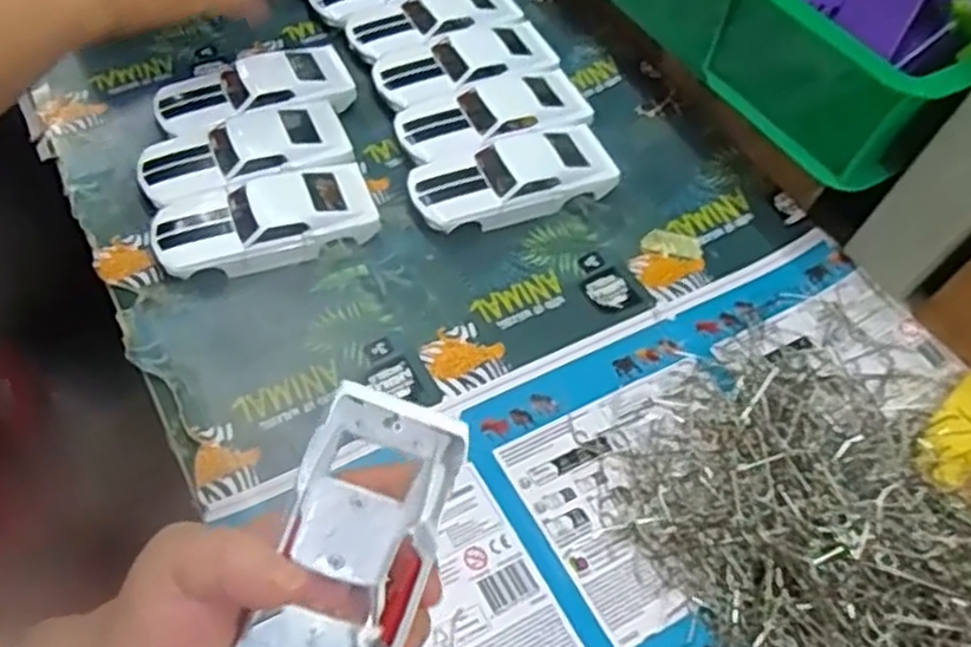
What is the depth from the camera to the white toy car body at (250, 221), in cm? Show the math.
Edges: (151, 251), (371, 193)
True size across the line of sight ≈ 13.8 cm
Size in the image = √((371 − 151)² + (251 − 193)²) = 228 px
Focal length ≈ 810 px
Depth = focal length × true size ÷ size in the image = 810 × 13.8 ÷ 228 = 49.0 cm
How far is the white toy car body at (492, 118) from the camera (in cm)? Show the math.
Edges: (399, 144), (577, 89)
True size across the line of sight ≈ 12.6 cm
Size in the image = √((577 − 399)² + (144 − 89)²) = 186 px
Depth = focal length × true size ÷ size in the image = 810 × 12.6 ÷ 186 = 54.9 cm
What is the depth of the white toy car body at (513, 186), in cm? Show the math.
Edges: (417, 213), (604, 147)
True size across the line of sight ≈ 12.7 cm
Size in the image = √((604 − 417)² + (213 − 147)²) = 198 px
Depth = focal length × true size ÷ size in the image = 810 × 12.7 ÷ 198 = 52.0 cm
